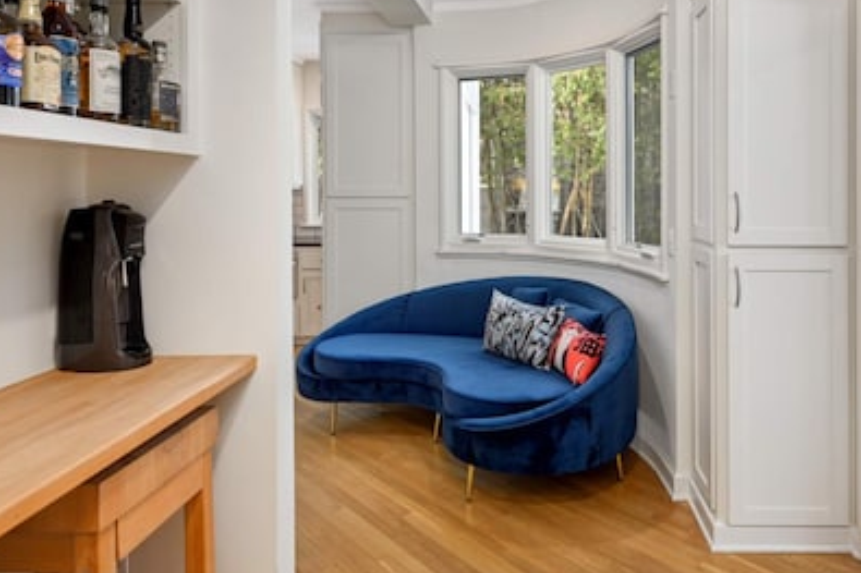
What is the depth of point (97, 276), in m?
1.736
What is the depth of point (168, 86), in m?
1.745
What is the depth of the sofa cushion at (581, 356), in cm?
346.9
